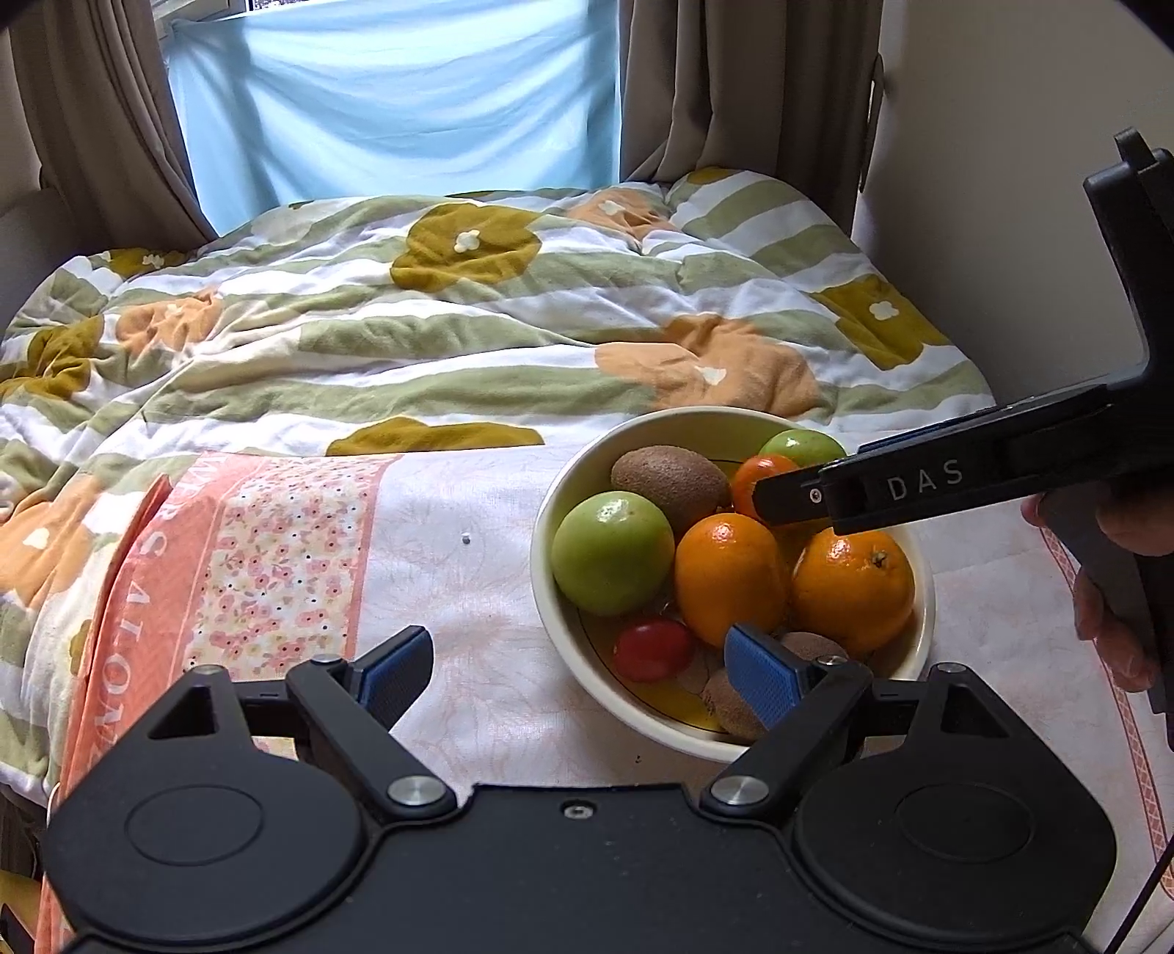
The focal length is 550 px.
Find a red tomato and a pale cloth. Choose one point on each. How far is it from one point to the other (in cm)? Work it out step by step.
Red tomato: at (653, 647), depth: about 22.4 cm
Pale cloth: at (469, 588), depth: about 27.7 cm
Gap in the image plane: about 8.9 cm
Depth gap = 27.7 - 22.4 = 5.3 cm
Straight-line distance = sqrt(gap in the image plane^2 + depth gap^2) = sqrt(8.9^2 + 5.3^2) = 10.4 cm
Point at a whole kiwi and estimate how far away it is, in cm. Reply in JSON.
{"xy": [671, 477], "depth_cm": 25.9}
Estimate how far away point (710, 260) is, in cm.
78.1
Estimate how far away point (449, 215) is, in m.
0.869
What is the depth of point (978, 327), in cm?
83.8
